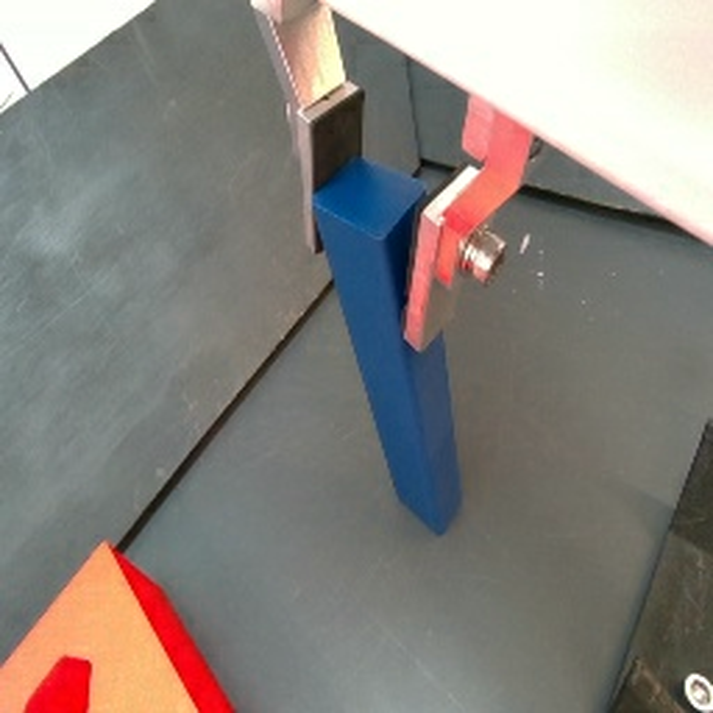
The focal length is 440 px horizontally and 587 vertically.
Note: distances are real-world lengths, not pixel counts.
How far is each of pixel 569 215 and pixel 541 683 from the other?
0.238m

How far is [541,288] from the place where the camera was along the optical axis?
0.951ft

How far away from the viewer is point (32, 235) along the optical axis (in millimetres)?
277

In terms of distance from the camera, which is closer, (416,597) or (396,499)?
(416,597)

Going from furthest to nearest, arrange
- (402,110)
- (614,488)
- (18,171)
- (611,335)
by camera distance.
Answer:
1. (402,110)
2. (18,171)
3. (611,335)
4. (614,488)

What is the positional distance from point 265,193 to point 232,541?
0.193 m

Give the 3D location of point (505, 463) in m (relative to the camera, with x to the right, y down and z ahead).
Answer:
(0.085, 0.042, 0.236)

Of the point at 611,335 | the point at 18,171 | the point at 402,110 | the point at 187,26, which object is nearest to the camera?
the point at 611,335

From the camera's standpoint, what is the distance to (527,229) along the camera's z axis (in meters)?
0.321

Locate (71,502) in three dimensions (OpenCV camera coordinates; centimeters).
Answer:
(-17.2, 6.7, 26.8)

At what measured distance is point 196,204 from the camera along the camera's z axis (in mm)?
316

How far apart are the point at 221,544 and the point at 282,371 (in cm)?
10.2

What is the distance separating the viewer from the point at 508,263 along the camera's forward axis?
0.310 meters

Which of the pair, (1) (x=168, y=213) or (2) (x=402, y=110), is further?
(2) (x=402, y=110)

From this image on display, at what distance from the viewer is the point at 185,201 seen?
313 mm

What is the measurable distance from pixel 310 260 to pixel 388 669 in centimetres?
22.5

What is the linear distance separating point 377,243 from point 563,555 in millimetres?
155

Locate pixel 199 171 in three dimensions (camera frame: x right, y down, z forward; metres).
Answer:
(-0.109, -0.104, 0.319)

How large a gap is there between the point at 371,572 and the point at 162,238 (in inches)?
8.63

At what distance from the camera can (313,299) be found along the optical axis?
0.343 metres

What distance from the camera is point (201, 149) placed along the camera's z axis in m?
0.322

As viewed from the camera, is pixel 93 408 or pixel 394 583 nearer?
pixel 394 583

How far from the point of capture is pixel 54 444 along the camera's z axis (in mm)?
268
